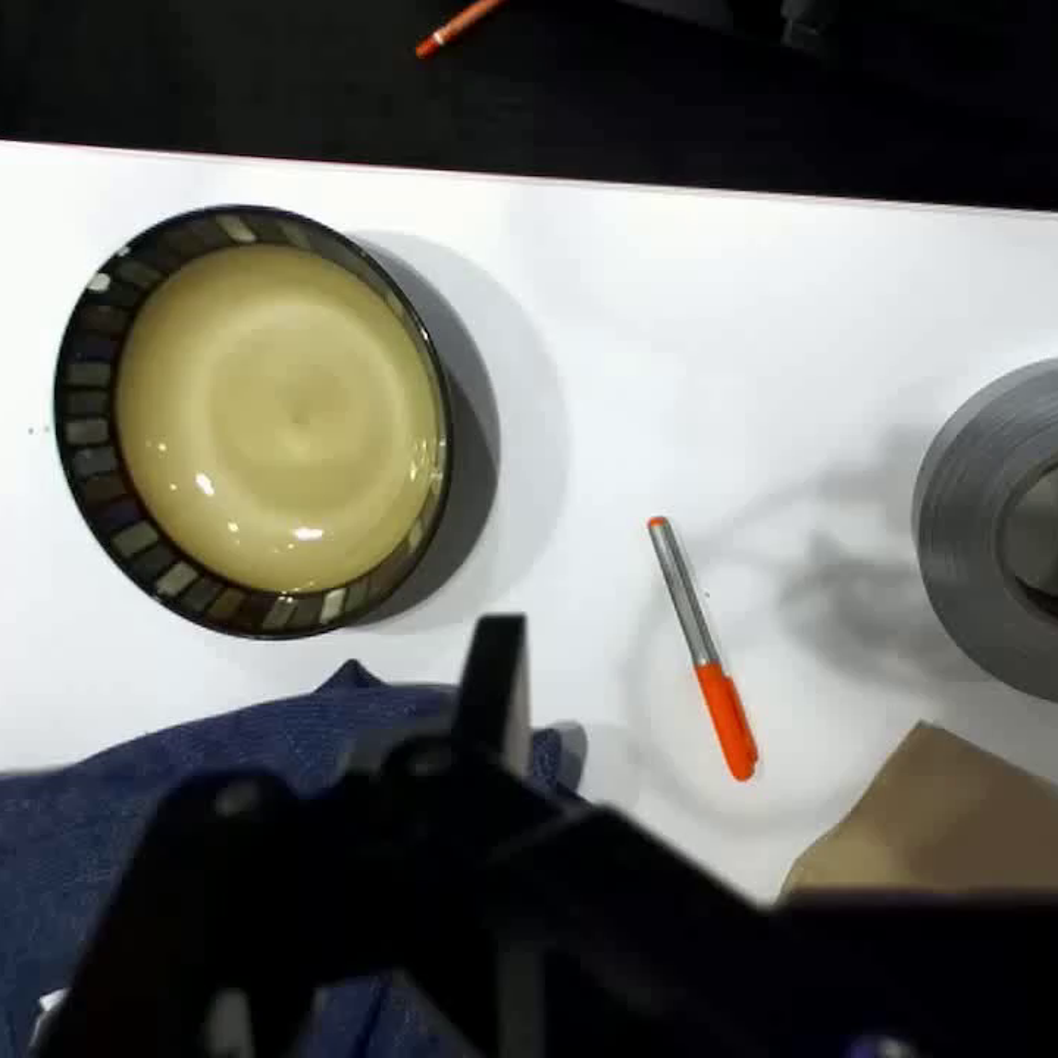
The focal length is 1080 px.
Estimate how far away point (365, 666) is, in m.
0.580
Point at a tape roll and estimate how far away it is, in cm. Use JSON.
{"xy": [966, 531], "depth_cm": 46.0}
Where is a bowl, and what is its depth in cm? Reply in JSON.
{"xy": [290, 419], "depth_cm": 53.8}
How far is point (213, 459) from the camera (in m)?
0.547
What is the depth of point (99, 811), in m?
0.579
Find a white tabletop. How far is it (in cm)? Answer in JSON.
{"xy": [691, 340], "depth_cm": 51.2}
